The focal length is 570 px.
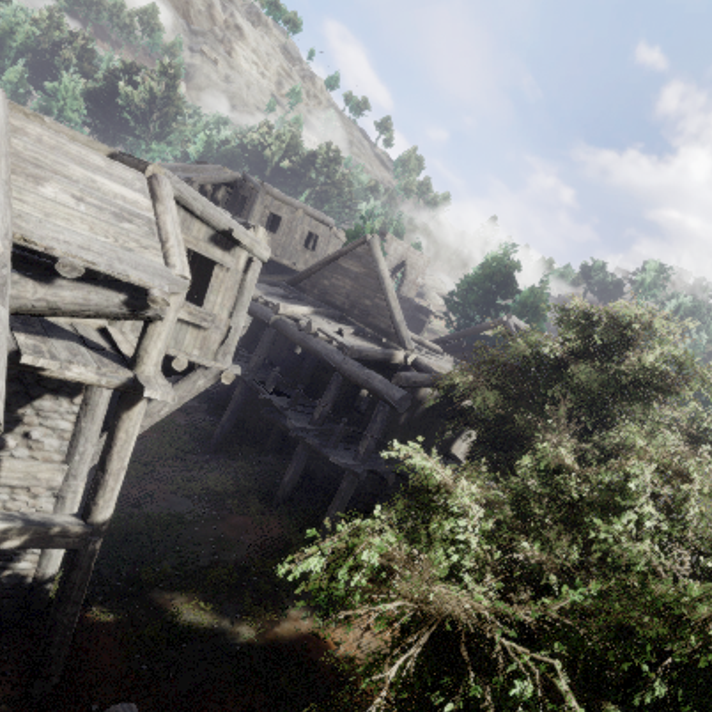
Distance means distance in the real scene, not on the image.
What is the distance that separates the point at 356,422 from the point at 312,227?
16088mm

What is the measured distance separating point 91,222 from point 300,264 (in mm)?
23797

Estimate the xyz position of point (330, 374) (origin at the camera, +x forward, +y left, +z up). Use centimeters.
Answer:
(2121, 82, -79)

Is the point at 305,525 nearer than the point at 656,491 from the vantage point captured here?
No

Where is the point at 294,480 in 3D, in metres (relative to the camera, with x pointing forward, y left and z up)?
(17.58, 1.81, -3.93)

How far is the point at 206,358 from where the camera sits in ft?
41.5

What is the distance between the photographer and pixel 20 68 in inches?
2820

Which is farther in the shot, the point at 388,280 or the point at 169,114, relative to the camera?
the point at 169,114

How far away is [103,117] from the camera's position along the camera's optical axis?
7026cm

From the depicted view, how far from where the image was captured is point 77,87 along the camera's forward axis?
7637 cm

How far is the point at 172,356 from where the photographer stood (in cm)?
1230

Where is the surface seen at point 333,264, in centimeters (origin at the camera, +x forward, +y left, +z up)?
(2334, 70, 343)

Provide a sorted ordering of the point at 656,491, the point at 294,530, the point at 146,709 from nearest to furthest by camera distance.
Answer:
1. the point at 656,491
2. the point at 146,709
3. the point at 294,530

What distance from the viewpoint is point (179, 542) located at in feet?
49.1

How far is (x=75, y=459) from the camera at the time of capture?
11.6 metres

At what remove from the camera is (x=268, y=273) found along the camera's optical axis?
33.0 metres

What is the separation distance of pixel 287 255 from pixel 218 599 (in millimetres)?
21815

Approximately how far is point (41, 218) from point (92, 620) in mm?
8369

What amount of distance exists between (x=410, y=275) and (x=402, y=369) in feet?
124

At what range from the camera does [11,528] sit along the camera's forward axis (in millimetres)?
9165

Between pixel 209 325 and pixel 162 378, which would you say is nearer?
pixel 162 378

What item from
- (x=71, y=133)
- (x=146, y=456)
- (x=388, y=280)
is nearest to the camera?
(x=71, y=133)

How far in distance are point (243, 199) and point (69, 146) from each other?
73.4 ft
